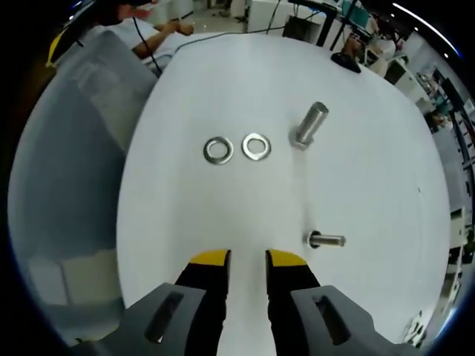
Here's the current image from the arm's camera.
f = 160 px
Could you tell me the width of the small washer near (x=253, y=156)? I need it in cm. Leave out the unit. 3.4
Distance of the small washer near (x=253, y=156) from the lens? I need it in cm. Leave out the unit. 17.8
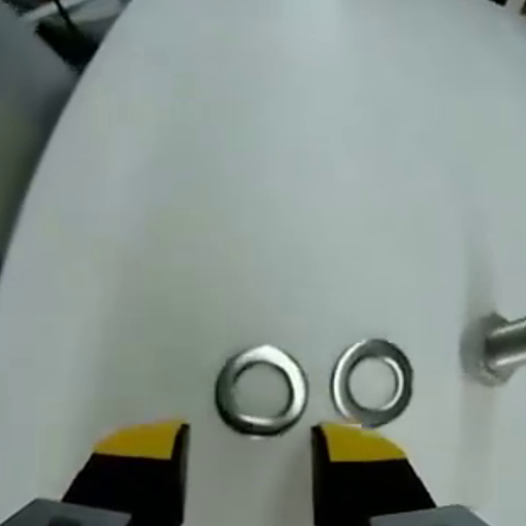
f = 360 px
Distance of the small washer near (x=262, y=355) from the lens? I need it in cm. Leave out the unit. 13.5
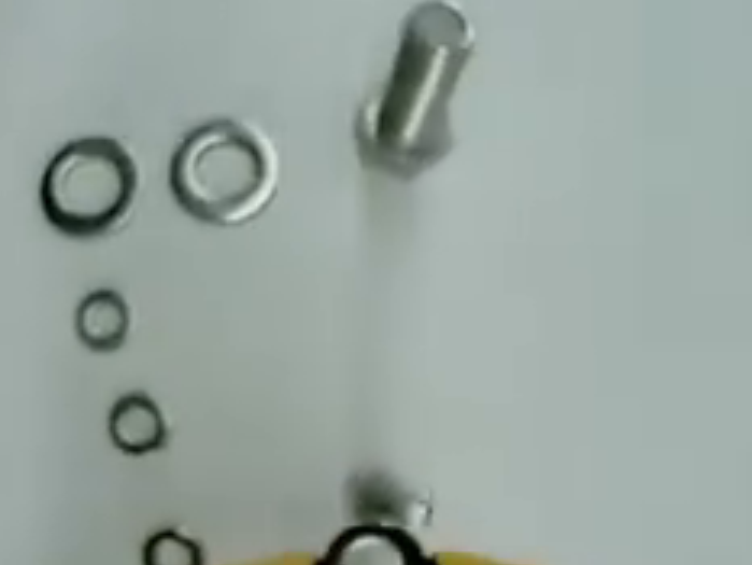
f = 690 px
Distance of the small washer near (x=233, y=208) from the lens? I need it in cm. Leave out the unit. 21.6
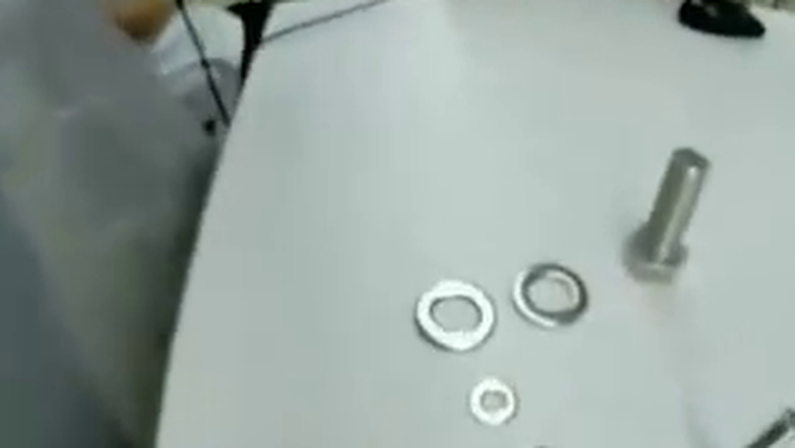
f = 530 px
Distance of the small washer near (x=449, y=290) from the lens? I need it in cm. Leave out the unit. 24.0
